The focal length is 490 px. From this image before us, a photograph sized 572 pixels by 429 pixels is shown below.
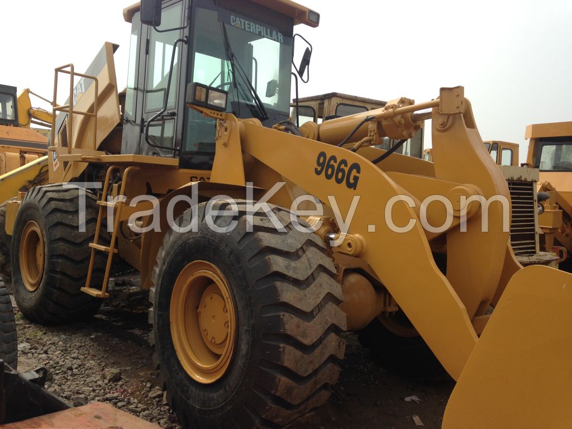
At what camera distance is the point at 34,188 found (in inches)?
192

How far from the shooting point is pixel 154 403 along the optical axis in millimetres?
3230

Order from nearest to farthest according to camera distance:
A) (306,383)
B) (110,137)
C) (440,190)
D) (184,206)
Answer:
(306,383), (440,190), (184,206), (110,137)

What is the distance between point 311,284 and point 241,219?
508 mm

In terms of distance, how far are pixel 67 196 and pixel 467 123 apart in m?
3.50

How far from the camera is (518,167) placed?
3543 millimetres

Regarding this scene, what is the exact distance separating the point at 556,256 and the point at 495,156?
27.6ft

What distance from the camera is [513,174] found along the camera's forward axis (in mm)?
3463

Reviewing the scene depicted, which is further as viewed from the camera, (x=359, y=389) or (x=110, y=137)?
(x=110, y=137)

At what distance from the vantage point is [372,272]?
3.09 m

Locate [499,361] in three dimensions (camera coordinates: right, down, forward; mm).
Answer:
(824, 565, 1891)

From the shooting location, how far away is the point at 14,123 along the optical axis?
13.2 meters

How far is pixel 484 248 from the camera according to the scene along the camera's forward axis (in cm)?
270

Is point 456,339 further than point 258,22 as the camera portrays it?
No

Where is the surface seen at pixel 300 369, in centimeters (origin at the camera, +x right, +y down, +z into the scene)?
(7, 73, 232)

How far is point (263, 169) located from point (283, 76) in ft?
4.08

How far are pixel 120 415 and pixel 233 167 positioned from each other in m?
1.87

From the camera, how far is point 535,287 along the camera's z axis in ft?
6.07

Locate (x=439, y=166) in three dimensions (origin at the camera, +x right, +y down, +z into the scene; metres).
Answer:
(0.92, -0.29, 2.93)

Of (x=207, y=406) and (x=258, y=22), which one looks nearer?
(x=207, y=406)

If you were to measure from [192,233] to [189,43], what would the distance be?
172 centimetres

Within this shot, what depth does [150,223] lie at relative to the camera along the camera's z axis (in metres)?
3.67

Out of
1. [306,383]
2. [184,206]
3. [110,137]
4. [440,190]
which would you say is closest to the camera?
[306,383]
